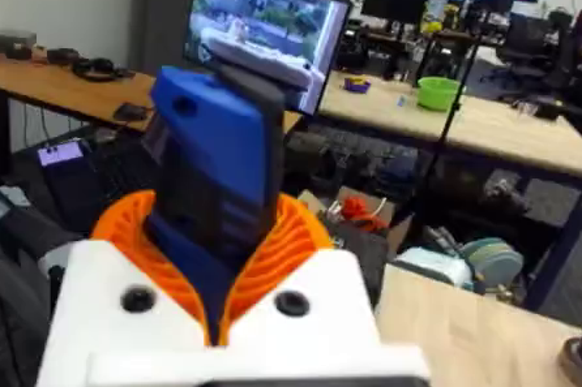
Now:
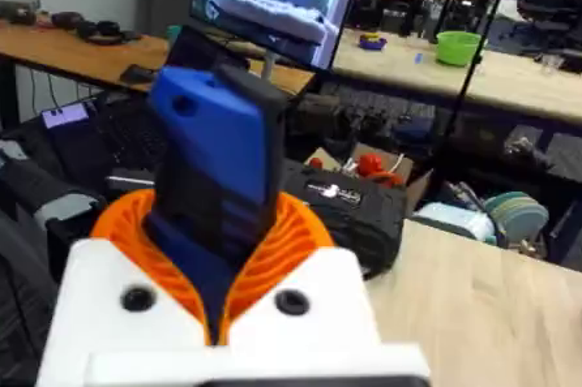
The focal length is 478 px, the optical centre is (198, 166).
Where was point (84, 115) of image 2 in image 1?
[78, 154]
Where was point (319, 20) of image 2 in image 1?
[306, 67]
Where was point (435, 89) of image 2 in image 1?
[416, 132]
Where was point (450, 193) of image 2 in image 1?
[430, 238]
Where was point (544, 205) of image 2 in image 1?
[519, 251]
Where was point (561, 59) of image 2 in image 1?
[536, 106]
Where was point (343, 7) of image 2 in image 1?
[330, 53]
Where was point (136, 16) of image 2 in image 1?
[129, 57]
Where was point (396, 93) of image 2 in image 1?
[379, 134]
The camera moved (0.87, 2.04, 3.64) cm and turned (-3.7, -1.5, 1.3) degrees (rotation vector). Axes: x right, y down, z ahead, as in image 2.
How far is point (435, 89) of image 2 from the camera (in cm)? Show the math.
In image 1: (416, 132)
Lens distortion: small
Corrected for the turn = (416, 132) rotated by (3.7, 1.5, -1.3) degrees = (432, 95)
Parallax in y = 95 - 89 = 6 px, too small to triangulate
Depth by eye ≈ 198.7 cm
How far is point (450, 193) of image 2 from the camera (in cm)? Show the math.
In image 1: (430, 238)
Lens distortion: small
Corrected for the turn = (430, 238) rotated by (3.7, 1.5, -1.3) degrees = (445, 202)
Parallax in y = 202 - 193 = 9 px, too small to triangulate
Depth by eye ≈ 105.9 cm
